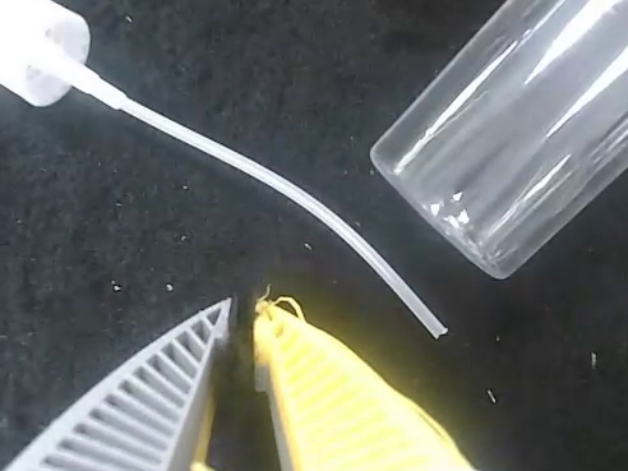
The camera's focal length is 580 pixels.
Which is the far one, the surface at (396, 35) or the surface at (33, 460)?
Answer: the surface at (396, 35)
camera to the surface at (564, 318) distance pls
Answer: 15.6 cm
Estimate the distance between the camera and the surface at (543, 386).
Answer: 15.2 cm
Quick one: depth of the surface at (89, 275)?
Answer: 15.4 cm
Give the depth of the surface at (315, 226) relative to the camera.
Answer: 15.8 cm
What's the depth of the surface at (50, 268) in this frame?
Answer: 15.3 cm
